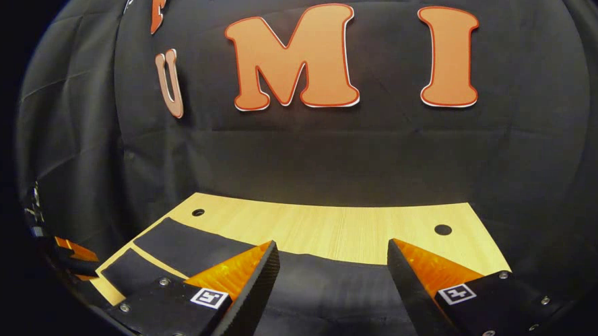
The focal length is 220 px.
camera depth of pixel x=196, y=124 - 64.9 cm
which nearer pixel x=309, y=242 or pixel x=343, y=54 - Pixel x=343, y=54
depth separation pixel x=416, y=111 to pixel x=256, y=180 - 24.9 cm
